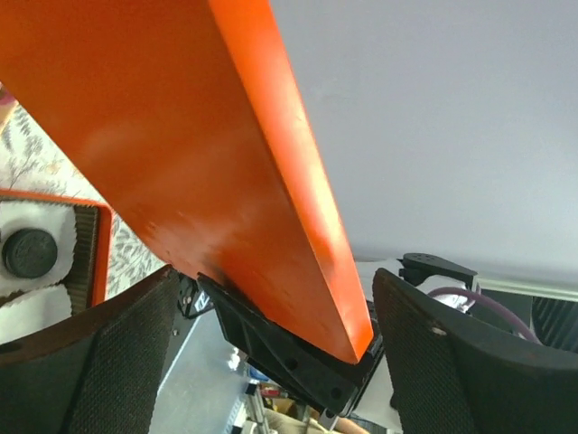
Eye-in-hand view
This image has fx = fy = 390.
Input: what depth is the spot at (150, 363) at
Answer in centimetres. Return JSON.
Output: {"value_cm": 11.4}
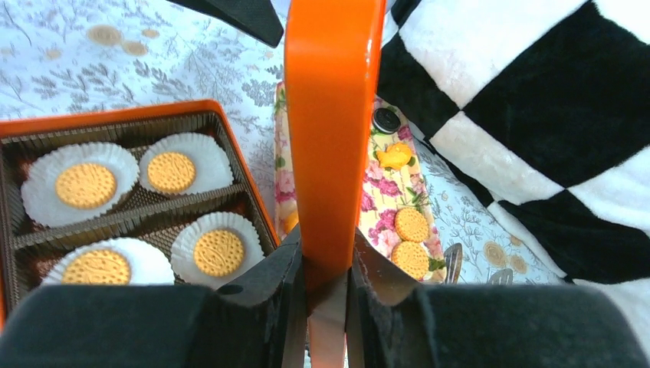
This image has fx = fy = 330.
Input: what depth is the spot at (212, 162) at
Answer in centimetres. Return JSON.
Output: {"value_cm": 36.9}
